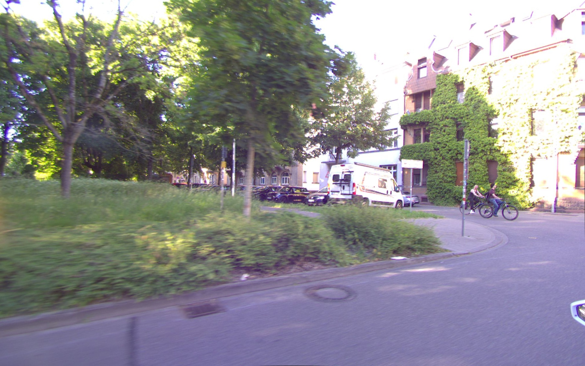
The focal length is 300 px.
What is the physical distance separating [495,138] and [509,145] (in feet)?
3.76

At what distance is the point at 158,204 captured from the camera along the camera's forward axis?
9.52 m

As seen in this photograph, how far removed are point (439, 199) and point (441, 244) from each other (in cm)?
2156

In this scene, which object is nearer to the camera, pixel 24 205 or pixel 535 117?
pixel 24 205

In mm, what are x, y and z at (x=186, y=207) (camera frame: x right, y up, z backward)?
(-3674, -720, -10229)

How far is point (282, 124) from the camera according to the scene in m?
6.12

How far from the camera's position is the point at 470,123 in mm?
25162

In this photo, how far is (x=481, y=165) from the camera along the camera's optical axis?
24.5m

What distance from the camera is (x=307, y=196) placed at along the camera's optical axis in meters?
19.1

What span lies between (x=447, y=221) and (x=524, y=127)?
50.2ft

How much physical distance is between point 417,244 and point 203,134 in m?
14.4

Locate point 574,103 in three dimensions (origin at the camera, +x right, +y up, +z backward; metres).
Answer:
(19.09, 5.37, -20.47)

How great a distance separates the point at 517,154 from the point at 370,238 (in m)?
22.4

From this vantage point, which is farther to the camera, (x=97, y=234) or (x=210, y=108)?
(x=210, y=108)

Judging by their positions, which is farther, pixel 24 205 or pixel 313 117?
pixel 24 205

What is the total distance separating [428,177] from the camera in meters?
27.7

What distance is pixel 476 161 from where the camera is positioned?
976 inches

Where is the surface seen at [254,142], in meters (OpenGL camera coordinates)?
(-0.72, 0.73, -5.31)

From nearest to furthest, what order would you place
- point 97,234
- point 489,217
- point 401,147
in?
point 97,234, point 489,217, point 401,147

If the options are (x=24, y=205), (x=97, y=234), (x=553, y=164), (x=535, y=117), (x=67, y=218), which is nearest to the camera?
(x=97, y=234)

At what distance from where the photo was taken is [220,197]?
34.8 feet

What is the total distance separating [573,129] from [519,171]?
13.0ft

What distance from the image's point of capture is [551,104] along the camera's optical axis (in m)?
21.1
